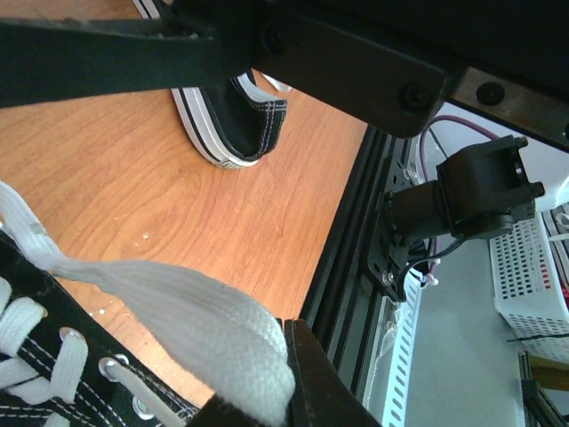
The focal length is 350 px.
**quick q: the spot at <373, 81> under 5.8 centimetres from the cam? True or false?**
false

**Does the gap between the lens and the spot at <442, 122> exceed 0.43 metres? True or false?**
true

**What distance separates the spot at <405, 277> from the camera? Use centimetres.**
38.9 centimetres

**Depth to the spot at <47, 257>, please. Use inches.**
5.0 inches

